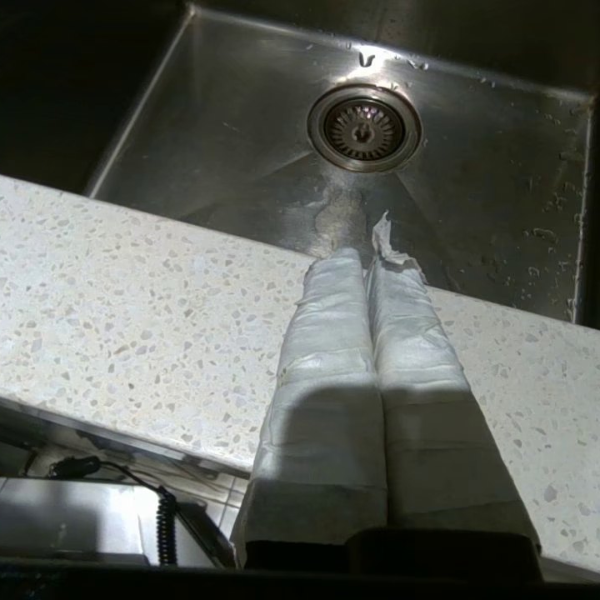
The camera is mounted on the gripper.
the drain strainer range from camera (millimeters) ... 583
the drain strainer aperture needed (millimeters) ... 117
